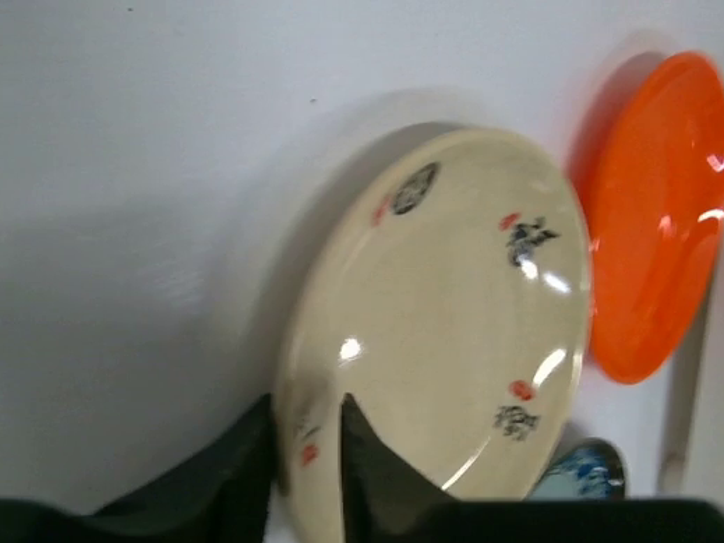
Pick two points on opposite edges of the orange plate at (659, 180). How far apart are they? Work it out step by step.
Actual span ≈ 14.5 cm
Edge pixels: (633, 382), (673, 56)
Apparent span = √((673 - 633)² + (382 - 56)²) = 328 px
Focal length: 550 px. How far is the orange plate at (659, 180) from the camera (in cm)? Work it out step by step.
Distance = focal length · actual span / apparent span = 550 · 14.5 / 328 = 24.3 cm
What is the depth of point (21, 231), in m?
0.103
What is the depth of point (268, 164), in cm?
13.3
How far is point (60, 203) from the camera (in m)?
0.106
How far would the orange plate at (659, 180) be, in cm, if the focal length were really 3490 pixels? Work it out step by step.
Distance = focal length · actual span / apparent span = 3490 · 14.5 / 328 = 154.3 cm
